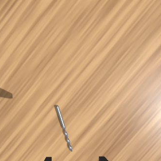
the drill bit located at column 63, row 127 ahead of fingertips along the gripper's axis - 0.085 meters.
